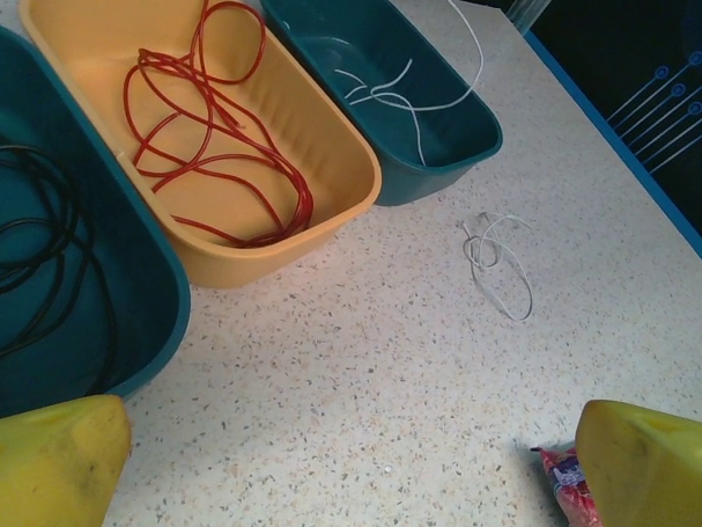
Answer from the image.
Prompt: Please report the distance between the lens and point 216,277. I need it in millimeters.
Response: 264 millimeters.

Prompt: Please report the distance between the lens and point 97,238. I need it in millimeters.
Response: 270 millimeters.

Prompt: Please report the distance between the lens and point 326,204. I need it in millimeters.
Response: 360 millimeters.

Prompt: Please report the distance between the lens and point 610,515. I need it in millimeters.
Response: 84 millimeters.

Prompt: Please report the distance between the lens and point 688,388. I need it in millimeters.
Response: 442 millimeters.

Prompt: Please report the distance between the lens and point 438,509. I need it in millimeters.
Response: 278 millimeters.

